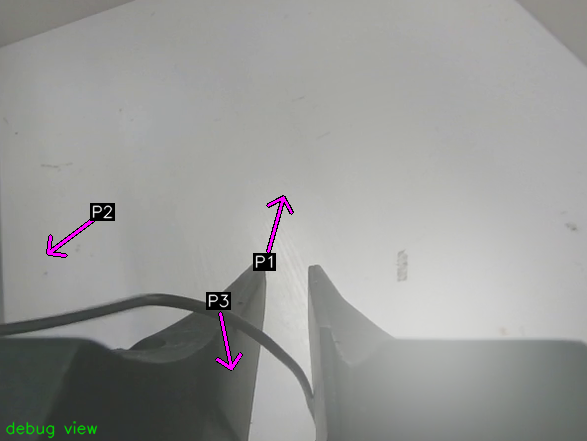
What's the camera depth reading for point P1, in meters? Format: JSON {"answer_m": 0.414}
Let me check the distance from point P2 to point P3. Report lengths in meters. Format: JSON {"answer_m": 0.397}
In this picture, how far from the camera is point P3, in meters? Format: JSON {"answer_m": 0.108}
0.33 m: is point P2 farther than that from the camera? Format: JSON {"answer": true}
